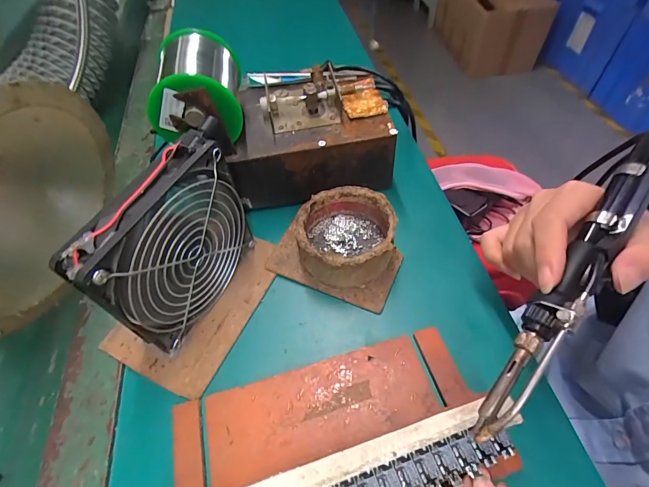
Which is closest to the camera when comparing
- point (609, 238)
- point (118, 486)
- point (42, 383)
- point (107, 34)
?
point (609, 238)

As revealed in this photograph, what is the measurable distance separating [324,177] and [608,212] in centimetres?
21.6

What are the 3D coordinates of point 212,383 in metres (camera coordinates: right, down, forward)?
(-0.082, 0.103, 0.260)

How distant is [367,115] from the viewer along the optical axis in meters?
0.323

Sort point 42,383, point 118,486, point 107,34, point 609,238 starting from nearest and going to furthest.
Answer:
point 609,238 → point 118,486 → point 42,383 → point 107,34

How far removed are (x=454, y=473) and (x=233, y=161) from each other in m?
0.271

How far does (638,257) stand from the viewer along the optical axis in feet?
0.601

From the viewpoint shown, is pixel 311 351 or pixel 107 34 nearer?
pixel 311 351

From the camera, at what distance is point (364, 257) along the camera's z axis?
268 mm

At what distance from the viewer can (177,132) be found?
0.925ft

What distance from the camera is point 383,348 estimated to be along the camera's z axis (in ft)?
0.866

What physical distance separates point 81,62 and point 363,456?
1.464ft

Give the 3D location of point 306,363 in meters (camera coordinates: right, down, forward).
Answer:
(-0.014, 0.091, 0.267)

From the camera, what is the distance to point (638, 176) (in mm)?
206

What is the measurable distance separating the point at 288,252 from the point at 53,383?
0.698 ft

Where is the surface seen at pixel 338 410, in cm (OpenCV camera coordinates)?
(1.0, 11.4, 24.0)

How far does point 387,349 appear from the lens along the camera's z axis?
263mm

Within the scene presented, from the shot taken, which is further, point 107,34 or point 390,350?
point 107,34

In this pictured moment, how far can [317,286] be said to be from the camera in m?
0.303

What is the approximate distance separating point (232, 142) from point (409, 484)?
0.881 ft

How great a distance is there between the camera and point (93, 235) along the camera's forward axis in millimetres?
196

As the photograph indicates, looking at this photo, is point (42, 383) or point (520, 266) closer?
point (520, 266)

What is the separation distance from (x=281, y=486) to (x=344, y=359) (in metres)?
0.091
